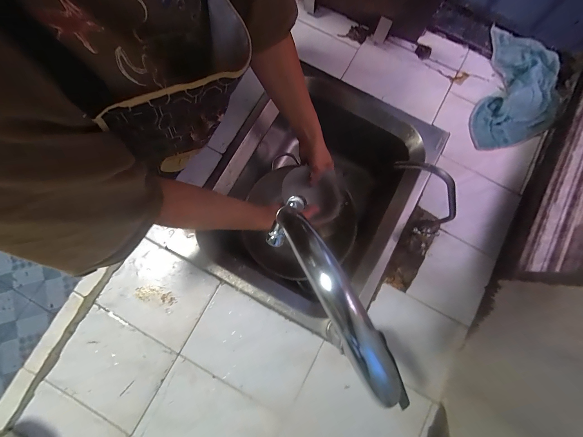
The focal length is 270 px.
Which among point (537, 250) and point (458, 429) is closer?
point (458, 429)

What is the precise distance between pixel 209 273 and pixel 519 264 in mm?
570

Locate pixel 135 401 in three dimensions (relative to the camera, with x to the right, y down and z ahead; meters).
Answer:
(-0.276, 0.323, 0.471)

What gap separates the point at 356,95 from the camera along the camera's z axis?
1.956ft

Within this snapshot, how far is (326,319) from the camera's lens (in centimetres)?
50.1

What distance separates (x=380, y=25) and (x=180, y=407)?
0.85 meters

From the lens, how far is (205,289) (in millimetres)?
512

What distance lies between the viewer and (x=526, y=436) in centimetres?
29.3

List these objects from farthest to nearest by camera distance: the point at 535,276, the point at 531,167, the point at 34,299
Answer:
1. the point at 34,299
2. the point at 531,167
3. the point at 535,276

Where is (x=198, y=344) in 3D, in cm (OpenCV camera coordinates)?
(-17.2, 23.3, 49.2)

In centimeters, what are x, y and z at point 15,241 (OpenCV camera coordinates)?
(-23.8, 2.0, 23.0)

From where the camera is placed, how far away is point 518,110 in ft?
1.87

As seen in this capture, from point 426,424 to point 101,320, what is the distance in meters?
0.62

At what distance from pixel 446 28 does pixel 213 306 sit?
0.80 meters

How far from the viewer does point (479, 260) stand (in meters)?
0.53

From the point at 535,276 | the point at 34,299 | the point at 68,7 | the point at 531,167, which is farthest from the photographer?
the point at 34,299

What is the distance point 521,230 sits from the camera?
504 millimetres

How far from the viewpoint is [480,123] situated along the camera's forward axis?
0.58 m

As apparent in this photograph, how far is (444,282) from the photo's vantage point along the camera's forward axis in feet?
1.72

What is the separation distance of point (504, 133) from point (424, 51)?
252 millimetres

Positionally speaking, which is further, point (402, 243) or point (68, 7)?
point (402, 243)

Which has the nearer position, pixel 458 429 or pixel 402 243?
pixel 458 429

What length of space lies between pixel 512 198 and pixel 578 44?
1.251 ft
